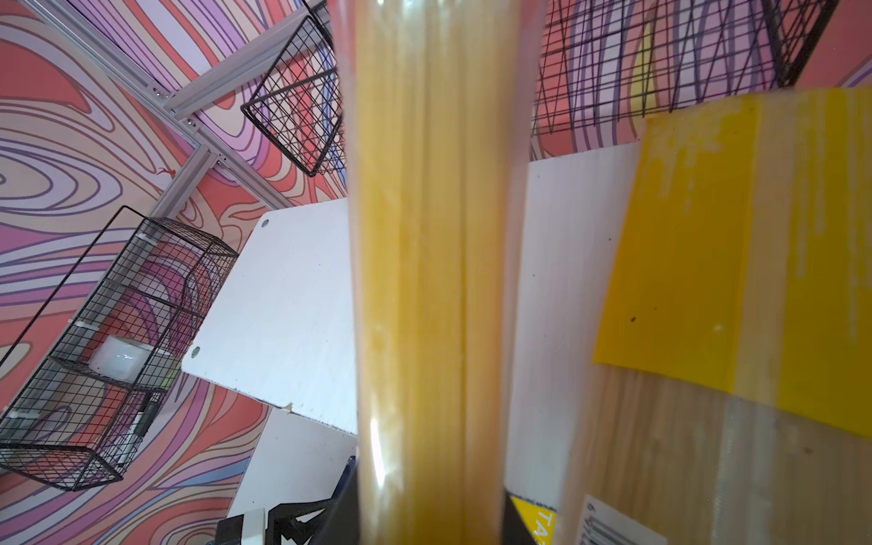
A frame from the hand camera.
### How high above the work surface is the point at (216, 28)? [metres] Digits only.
0.15

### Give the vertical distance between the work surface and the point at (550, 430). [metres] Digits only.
0.00

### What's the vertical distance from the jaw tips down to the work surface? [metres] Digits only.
0.08

